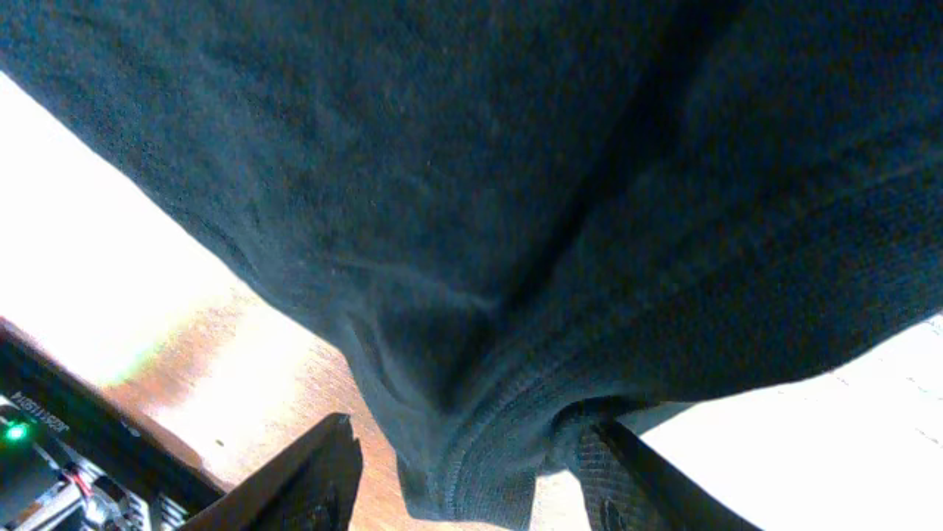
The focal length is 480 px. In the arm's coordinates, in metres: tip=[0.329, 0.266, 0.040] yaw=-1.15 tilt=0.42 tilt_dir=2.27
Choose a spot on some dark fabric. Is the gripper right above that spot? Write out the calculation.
Dark fabric: at (581, 201)
Spot straight below the gripper: (469, 433)
Gap right in the image ≈ 0.014 m
Gap up in the image ≈ 0.048 m
Image right, in the arm's axes = (cos(yaw), sin(yaw)) = (cos(-1.15), sin(-1.15)) = (0.408, -0.913)
Image up, in the arm's axes = (-sin(yaw), cos(yaw)) = (0.913, 0.408)
Move = gap right × image right + gap up × image up = 0.014 × (0.408, -0.913) + 0.048 × (0.913, 0.408) = (0.050, 0.007) m
New position = tip + move = (0.329, 0.266) + (0.050, 0.007) = (0.379, 0.273) m
Length of the move = √(0.050² + 0.007²) = 0.050 m
Lined up (within 0.02 m)? 0.050 ≥ 0.02, so no
